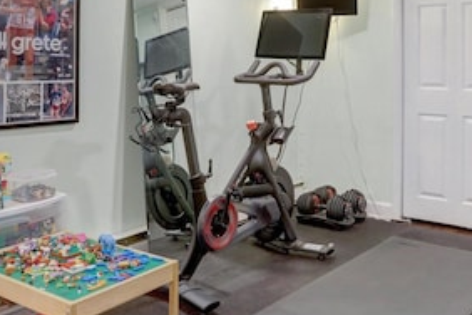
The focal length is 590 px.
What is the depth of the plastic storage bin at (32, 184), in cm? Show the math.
Edges: (8, 186), (56, 184)
Physical span ≈ 24.9 cm
Apparent span = √((56 - 8)² + (186 - 184)²) = 48 px
Distance = focal length × physical span / apparent span = 590 × 24.9 / 48 = 306.1 cm
